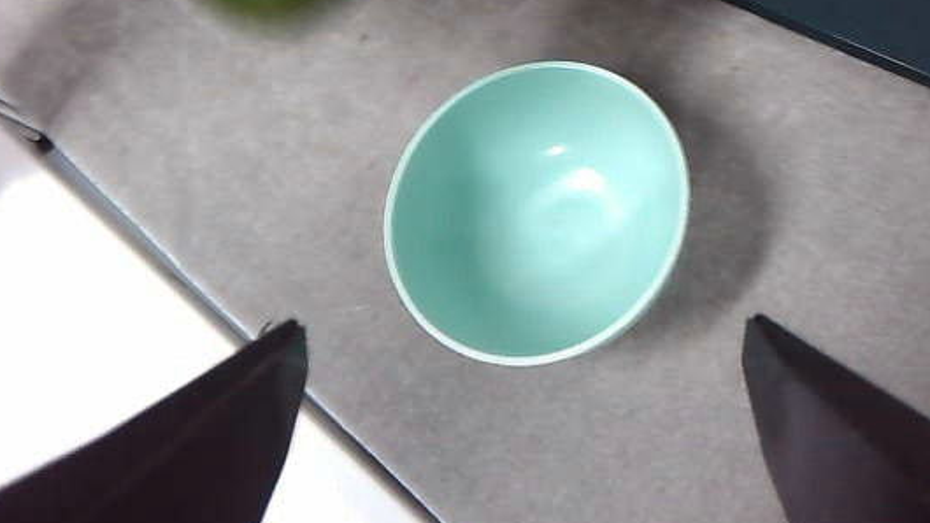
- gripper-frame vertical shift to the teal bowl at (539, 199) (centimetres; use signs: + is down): 7.4
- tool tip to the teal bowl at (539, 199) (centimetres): 22.9
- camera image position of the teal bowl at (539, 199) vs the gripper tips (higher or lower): higher
